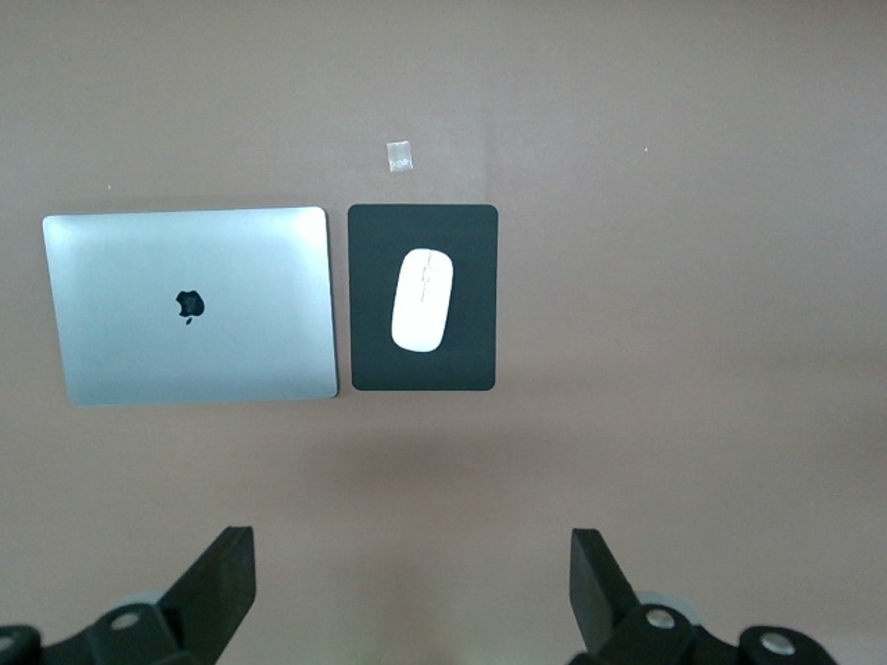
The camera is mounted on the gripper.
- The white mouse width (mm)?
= 59
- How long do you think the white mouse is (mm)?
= 113
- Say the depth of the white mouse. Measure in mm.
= 588
